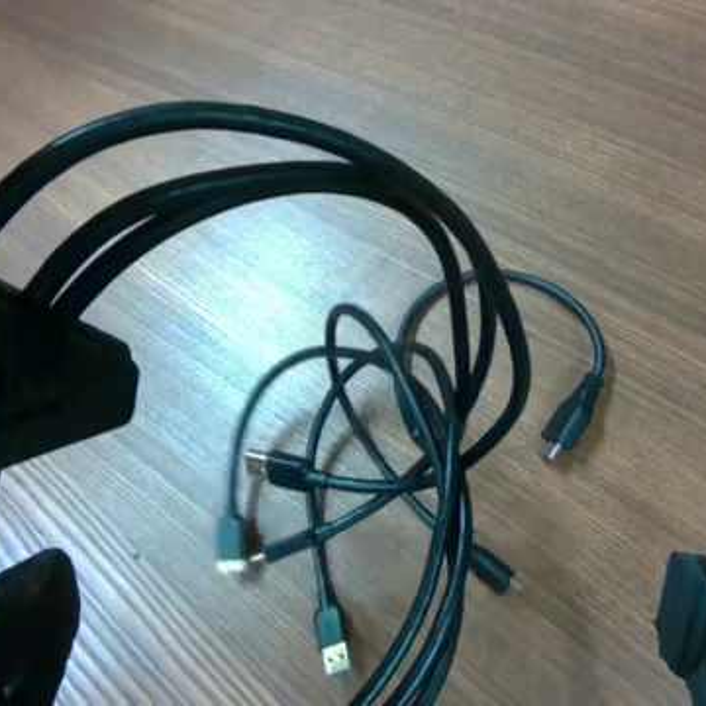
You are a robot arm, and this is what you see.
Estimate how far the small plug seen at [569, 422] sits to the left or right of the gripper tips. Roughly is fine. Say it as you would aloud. right by ninety-seven millimetres
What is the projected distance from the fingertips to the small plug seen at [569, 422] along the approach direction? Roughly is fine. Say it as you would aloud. two hundred eleven millimetres
